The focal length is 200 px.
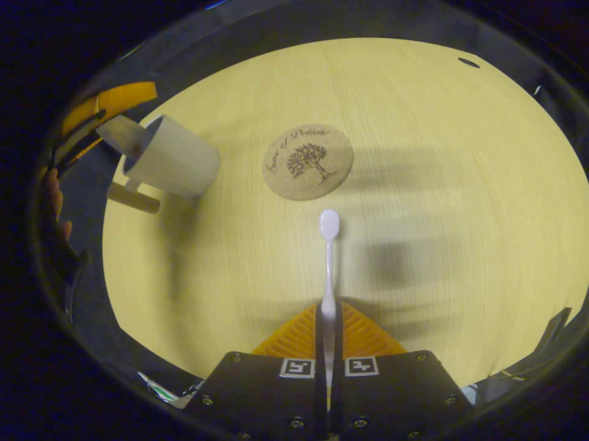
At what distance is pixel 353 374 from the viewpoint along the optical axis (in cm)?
5.3

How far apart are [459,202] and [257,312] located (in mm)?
215

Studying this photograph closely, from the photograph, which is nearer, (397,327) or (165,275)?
(397,327)

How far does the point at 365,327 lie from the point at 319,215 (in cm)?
10.8

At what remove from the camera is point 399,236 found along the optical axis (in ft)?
0.47

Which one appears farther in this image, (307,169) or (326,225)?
(307,169)

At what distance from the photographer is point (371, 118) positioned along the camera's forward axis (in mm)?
180

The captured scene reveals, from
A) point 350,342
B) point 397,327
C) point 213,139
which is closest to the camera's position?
point 350,342

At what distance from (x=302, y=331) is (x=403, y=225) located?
0.382 feet

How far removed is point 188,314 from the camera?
0.21m

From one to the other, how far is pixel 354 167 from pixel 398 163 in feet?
0.13

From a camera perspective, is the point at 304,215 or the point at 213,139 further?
the point at 213,139

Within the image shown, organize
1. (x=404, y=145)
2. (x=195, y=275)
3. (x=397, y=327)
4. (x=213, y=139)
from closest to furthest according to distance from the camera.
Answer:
(x=397, y=327) → (x=404, y=145) → (x=195, y=275) → (x=213, y=139)

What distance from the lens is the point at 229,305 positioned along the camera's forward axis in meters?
0.18

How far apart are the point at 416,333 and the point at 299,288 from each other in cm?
11.0

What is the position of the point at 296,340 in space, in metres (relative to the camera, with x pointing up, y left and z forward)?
(-0.072, 0.001, 0.090)

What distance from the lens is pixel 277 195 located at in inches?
7.57

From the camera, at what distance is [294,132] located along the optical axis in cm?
20.5

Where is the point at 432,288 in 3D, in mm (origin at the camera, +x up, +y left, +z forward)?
(-58, -106, 121)

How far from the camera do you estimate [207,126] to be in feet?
0.93

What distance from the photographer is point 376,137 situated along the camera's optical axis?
172mm

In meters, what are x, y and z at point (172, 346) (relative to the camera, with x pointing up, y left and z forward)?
(-0.215, 0.209, 0.212)

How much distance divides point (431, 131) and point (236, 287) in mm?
266
